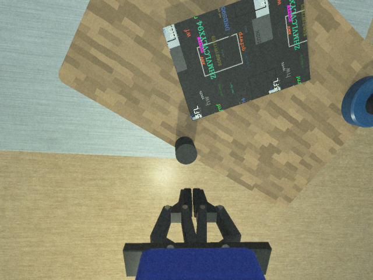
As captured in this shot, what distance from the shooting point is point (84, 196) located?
122.2 centimetres

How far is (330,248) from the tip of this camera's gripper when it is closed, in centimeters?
219.3

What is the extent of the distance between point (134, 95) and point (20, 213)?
1564 mm

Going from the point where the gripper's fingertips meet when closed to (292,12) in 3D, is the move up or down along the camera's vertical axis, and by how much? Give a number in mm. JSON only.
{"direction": "up", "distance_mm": 239}

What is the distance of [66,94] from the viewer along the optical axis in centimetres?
26.7

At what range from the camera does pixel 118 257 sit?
1421 mm

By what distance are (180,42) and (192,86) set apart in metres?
0.063

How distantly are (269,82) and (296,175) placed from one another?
206 millimetres

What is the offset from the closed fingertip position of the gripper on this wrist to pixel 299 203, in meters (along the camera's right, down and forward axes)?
(0.928, 0.473, 1.242)

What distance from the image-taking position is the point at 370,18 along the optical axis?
274 millimetres

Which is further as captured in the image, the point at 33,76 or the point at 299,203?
the point at 299,203

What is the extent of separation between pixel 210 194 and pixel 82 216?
970 millimetres

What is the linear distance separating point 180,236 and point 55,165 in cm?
106.4

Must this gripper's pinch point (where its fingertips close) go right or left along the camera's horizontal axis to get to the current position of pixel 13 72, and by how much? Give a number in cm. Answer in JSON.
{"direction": "left", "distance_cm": 26.0}

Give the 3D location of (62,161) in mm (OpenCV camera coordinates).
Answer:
(-820, 145, 1134)

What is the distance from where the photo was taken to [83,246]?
4.440ft

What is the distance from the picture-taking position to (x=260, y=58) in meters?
0.261

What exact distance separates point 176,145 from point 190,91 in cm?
8.8

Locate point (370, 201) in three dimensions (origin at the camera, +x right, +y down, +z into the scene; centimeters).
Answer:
(159.5, 53.2, 148.0)

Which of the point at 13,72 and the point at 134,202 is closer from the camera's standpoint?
the point at 13,72

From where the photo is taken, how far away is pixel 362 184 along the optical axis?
1.417 m

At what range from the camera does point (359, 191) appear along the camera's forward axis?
1.436m

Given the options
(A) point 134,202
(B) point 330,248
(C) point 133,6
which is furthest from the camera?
(B) point 330,248

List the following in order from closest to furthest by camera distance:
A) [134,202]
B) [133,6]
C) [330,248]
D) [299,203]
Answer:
1. [133,6]
2. [134,202]
3. [299,203]
4. [330,248]

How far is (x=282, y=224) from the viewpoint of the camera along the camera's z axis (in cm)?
146.8

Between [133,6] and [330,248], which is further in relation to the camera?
[330,248]

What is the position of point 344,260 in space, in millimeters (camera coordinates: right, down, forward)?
(1560, 1182, 1682)
